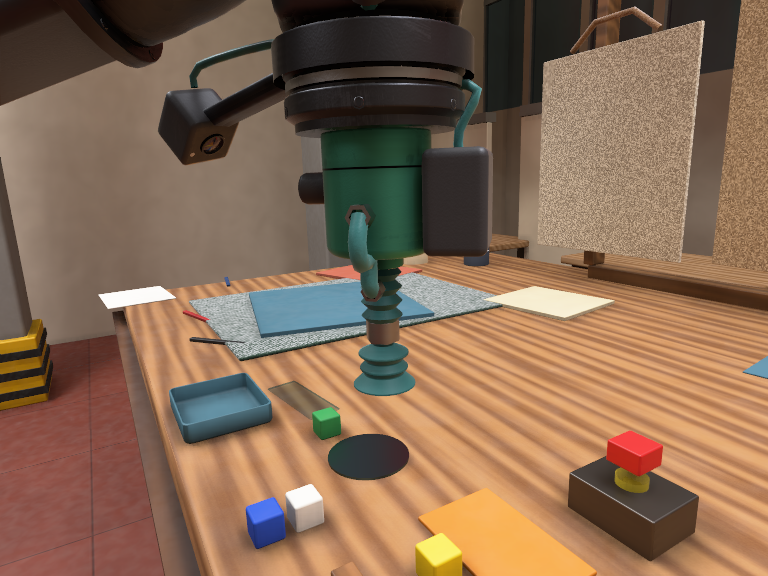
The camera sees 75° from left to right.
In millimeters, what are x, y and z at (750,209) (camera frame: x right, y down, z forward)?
(820, -176, 1124)

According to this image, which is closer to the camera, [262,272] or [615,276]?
[615,276]

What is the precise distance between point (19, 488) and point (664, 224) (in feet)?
7.604

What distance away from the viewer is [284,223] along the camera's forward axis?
13.806 ft

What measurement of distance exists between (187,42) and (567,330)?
3626 millimetres

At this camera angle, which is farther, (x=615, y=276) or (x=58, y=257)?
(x=58, y=257)

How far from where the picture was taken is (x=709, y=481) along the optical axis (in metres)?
0.547

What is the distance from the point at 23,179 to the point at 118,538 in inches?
107.18

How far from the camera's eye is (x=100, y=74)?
3.385 metres

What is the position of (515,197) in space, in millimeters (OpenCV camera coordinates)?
(1377, -948, 5259)

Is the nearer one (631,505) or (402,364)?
(402,364)

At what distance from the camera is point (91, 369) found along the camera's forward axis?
3025 millimetres

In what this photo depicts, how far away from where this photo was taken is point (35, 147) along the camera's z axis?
3277mm

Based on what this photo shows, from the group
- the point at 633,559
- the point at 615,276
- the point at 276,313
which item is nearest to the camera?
the point at 633,559

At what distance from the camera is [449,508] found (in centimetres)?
51.0

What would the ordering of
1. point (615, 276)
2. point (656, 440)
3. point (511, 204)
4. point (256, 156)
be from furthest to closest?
1. point (511, 204)
2. point (256, 156)
3. point (615, 276)
4. point (656, 440)

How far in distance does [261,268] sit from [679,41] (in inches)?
137.11

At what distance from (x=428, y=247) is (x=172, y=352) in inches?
38.11

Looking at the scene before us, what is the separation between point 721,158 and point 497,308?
3207 millimetres

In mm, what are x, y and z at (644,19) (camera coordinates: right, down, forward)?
(638, -657, 1229)

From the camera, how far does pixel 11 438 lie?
7.308 feet

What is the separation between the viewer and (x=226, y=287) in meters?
1.614

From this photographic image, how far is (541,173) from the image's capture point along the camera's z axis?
1575mm
